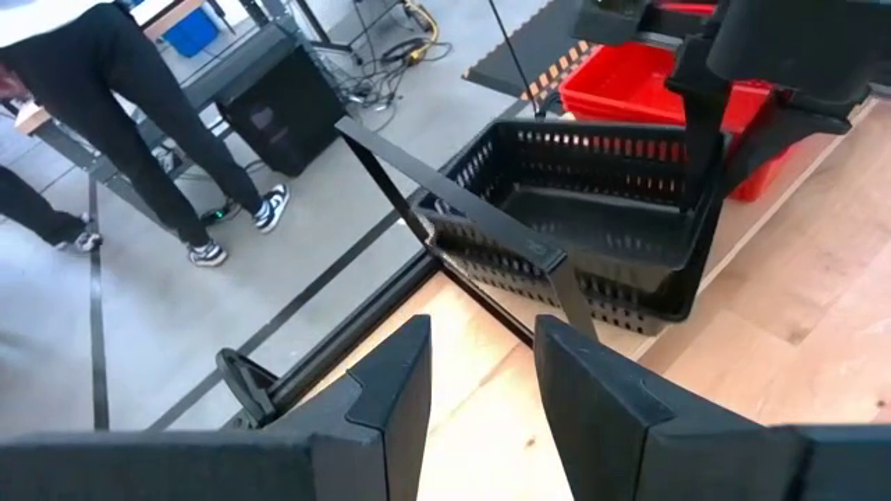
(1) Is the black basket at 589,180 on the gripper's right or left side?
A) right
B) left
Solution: A
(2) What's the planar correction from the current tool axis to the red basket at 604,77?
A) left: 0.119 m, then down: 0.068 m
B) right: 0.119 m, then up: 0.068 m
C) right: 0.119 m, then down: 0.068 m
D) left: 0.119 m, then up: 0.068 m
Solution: B
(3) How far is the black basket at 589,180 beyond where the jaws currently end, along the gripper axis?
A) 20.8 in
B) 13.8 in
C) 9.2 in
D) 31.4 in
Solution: C
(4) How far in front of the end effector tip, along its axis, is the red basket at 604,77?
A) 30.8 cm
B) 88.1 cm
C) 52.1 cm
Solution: A
